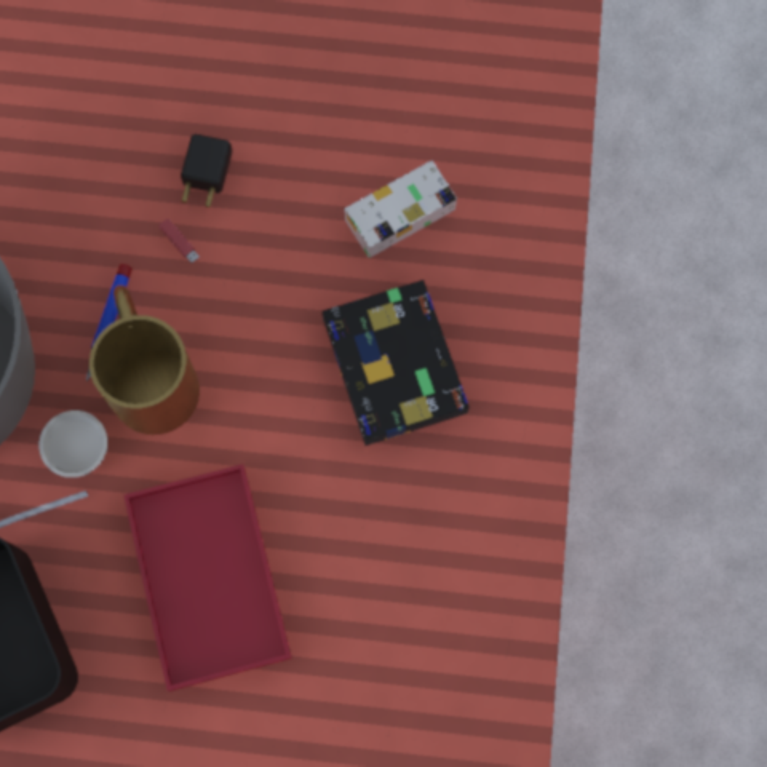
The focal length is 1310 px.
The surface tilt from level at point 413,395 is 0 deg.
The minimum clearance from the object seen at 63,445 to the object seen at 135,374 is 0.013 m.
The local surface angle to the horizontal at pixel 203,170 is 2 deg.
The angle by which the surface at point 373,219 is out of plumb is 90 deg.
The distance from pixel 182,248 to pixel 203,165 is 0.066 m.
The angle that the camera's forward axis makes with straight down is 15 deg.
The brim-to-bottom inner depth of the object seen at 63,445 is 0.009 m.
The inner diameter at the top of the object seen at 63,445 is 0.045 m.
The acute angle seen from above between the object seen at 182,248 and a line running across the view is 50 deg.
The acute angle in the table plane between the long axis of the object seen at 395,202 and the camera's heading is 54 deg.
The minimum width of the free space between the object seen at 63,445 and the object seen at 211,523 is 0.030 m.
